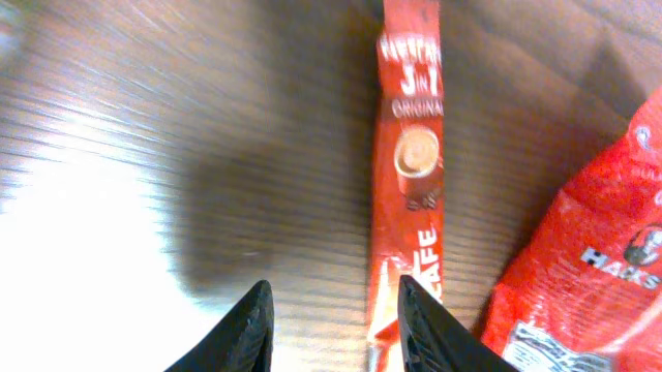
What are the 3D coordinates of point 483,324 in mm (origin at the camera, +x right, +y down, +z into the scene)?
(69, 62, 147)

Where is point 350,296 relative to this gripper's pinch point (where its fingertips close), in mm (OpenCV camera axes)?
(8, 6, 28)

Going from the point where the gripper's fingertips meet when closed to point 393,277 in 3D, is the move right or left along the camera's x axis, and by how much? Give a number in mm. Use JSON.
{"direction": "right", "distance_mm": 21}

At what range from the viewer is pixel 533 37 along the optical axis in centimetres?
13.4

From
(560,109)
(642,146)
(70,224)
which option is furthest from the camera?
(560,109)

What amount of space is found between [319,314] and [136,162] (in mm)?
78

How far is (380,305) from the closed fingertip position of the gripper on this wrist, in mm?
25

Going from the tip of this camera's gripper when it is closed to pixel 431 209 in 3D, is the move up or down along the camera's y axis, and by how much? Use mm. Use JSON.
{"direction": "up", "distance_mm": 27}

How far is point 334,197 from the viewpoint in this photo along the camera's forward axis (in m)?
0.12

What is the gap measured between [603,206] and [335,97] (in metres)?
0.11

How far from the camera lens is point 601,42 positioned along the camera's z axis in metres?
0.15

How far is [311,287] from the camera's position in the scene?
0.386ft

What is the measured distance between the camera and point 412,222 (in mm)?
105

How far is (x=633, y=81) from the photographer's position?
0.16 m

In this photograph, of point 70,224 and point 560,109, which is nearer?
point 70,224

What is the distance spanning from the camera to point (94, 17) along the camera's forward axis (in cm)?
8.6

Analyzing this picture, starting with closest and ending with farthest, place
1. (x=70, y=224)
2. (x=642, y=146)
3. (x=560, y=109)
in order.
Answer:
(x=70, y=224), (x=642, y=146), (x=560, y=109)

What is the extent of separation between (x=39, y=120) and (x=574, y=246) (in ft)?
0.58

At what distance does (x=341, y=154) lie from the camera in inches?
4.49

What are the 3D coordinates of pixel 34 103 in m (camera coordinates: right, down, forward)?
(-0.075, -0.021, 0.085)

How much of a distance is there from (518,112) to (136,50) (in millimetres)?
139

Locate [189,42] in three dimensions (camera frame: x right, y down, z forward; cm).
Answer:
(-3.9, -4.0, 9.4)

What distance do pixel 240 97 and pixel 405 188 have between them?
58mm

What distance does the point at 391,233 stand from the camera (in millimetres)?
107

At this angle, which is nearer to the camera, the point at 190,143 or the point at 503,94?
the point at 190,143

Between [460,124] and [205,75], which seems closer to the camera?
[205,75]

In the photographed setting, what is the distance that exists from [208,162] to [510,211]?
0.12 m
